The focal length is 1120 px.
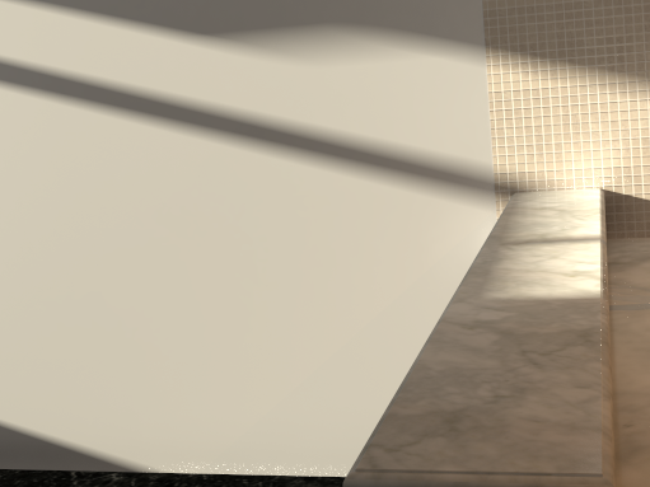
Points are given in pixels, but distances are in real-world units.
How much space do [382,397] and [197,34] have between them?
5.19 feet

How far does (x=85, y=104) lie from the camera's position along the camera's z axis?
450 centimetres

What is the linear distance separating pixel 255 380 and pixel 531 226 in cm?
161

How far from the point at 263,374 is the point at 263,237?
55cm

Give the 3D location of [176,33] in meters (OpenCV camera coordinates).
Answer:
(-0.59, -0.83, 4.36)

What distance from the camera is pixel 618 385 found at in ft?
7.66

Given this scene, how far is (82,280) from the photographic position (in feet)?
15.2

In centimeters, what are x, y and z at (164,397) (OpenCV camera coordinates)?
(-66, 63, 463)

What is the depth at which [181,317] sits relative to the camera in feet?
14.9

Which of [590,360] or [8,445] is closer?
[590,360]

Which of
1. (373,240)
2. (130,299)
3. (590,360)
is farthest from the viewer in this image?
(130,299)

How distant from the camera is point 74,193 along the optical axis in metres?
4.58

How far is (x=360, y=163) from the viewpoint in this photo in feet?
14.0

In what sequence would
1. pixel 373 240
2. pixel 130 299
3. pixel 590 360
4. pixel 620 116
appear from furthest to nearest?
1. pixel 130 299
2. pixel 373 240
3. pixel 620 116
4. pixel 590 360

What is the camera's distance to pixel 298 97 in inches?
169

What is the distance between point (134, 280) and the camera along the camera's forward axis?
4.58m

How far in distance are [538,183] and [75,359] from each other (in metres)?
2.03

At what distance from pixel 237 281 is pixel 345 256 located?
46 centimetres

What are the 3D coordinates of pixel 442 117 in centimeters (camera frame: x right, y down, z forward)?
(43, -47, 417)

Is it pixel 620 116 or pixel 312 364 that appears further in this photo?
pixel 312 364

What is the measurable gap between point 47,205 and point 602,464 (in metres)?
3.57

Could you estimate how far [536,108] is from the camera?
4.09 meters

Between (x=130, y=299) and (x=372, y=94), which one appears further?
(x=130, y=299)
